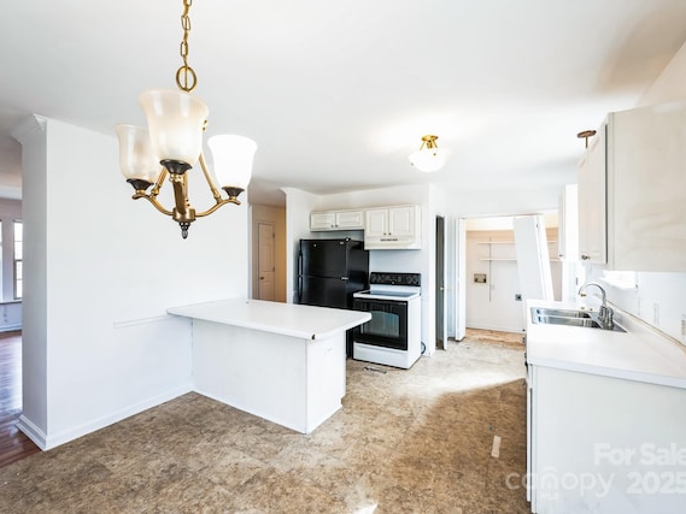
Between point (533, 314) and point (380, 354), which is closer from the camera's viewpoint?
point (533, 314)

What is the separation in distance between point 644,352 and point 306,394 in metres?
2.09

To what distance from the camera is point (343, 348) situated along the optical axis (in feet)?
9.57

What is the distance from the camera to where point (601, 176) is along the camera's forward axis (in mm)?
1706

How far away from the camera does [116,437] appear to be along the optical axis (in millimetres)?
2396

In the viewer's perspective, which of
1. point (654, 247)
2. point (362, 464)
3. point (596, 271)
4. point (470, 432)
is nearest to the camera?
point (654, 247)

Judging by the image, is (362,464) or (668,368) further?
(362,464)

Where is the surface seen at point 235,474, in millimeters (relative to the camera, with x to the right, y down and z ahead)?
(-676, 1370, 2016)

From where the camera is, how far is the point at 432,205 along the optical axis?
4.44 meters

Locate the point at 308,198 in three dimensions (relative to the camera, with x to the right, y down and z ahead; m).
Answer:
(-0.54, -0.91, 4.97)

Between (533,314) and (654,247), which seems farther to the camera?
(533,314)

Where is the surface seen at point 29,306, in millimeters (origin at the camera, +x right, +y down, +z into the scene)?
(-2404, 378, 2408)

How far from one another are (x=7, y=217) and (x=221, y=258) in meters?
5.12

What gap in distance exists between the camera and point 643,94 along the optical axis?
200 cm

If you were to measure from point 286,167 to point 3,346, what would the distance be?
206 inches

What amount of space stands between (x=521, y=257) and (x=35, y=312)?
191 inches

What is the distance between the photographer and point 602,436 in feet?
5.07

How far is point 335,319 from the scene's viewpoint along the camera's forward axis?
8.50 feet

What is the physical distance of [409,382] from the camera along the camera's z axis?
3.54 m

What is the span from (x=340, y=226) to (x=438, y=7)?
340 centimetres

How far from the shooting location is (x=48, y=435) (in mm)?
2250

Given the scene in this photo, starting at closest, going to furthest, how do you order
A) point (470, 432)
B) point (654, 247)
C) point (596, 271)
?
point (654, 247) → point (470, 432) → point (596, 271)

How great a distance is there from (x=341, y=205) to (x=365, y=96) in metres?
3.03
